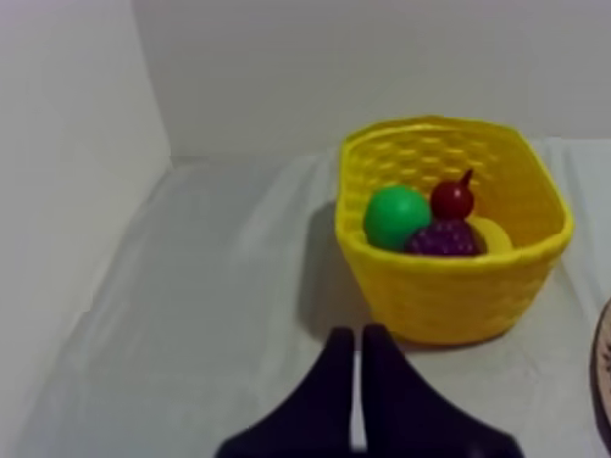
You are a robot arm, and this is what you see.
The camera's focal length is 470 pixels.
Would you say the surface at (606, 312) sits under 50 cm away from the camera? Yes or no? yes
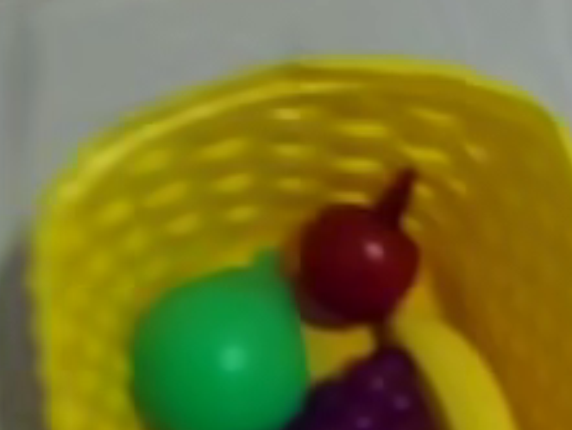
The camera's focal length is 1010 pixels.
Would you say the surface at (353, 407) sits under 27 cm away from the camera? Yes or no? no
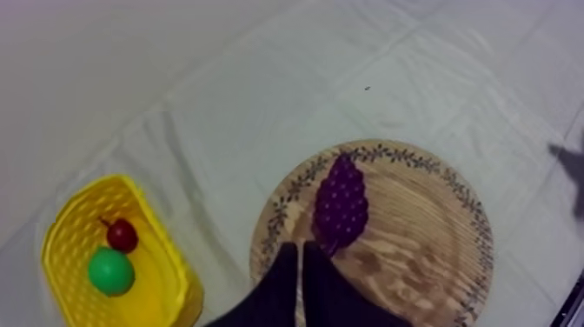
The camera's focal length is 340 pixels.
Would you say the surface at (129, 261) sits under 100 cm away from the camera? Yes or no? yes
